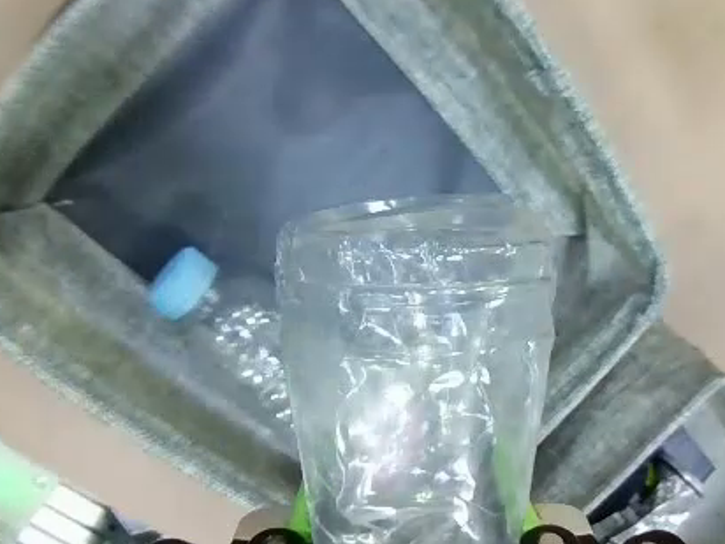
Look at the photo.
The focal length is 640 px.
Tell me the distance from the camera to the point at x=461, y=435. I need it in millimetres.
105 millimetres.
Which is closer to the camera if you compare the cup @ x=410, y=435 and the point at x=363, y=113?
The cup @ x=410, y=435.
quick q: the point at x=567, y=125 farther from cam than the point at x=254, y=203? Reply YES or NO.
NO.
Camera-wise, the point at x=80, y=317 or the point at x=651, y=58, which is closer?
The point at x=80, y=317.
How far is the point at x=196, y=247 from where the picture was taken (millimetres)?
299 millimetres.
